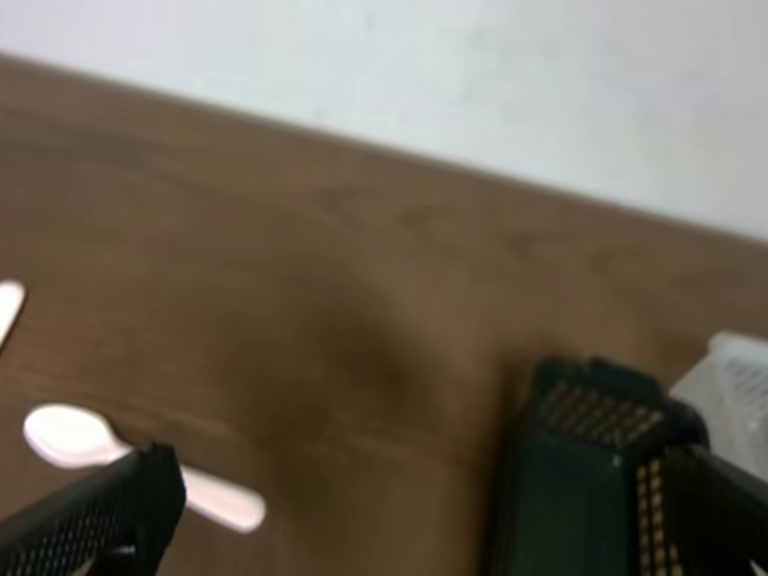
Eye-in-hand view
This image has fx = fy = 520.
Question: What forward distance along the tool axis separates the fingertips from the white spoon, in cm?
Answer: 18.5cm along the approach axis.

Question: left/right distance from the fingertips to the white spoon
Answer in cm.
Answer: Something like 22.3cm to the left.

